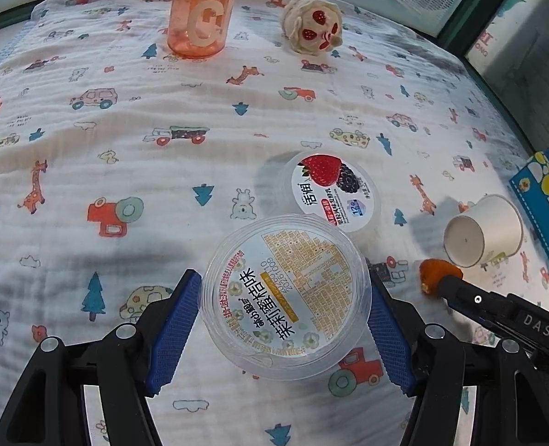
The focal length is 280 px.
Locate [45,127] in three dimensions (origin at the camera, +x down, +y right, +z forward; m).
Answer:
(-0.084, -0.218, 0.192)

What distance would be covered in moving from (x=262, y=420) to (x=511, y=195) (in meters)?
0.491

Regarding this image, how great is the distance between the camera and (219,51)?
11.82 inches

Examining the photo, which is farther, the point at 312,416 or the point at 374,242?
the point at 374,242

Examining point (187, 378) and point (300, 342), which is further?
point (187, 378)

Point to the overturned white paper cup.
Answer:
[484, 230]

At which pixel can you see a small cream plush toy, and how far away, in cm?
(314, 25), 30.2 cm

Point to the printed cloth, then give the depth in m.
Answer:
(72, 162), 0.190 m

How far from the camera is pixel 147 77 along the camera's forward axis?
0.827 ft

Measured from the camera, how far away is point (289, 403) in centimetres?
15.9

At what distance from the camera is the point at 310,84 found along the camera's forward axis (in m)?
0.316

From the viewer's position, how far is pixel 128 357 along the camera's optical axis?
2.61 inches

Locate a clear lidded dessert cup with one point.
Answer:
(286,296)

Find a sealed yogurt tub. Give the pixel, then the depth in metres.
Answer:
(332, 192), 0.225 metres

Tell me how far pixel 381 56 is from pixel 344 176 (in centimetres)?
35.4

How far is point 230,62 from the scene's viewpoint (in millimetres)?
298

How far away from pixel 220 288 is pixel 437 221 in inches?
9.97

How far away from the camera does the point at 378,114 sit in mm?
329

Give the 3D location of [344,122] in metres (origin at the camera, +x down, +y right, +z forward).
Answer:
(-0.112, 0.078, 0.299)

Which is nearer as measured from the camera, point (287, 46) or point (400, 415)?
point (400, 415)

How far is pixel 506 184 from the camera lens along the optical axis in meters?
0.367

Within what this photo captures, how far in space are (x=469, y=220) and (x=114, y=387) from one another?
28.3 centimetres
